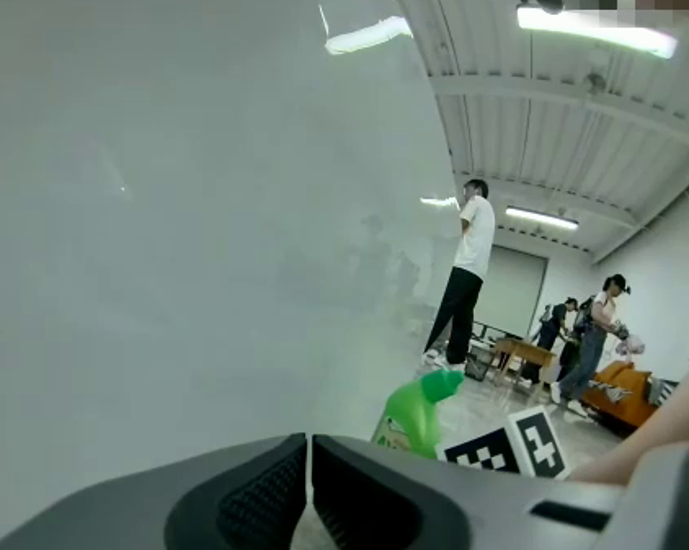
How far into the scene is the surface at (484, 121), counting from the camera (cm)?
287.6 cm.
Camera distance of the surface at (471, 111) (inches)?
110.6 in.
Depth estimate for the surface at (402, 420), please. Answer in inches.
9.3 in.
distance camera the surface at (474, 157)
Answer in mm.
3653 mm.
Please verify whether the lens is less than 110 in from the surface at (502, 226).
No.
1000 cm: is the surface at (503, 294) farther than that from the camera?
No.
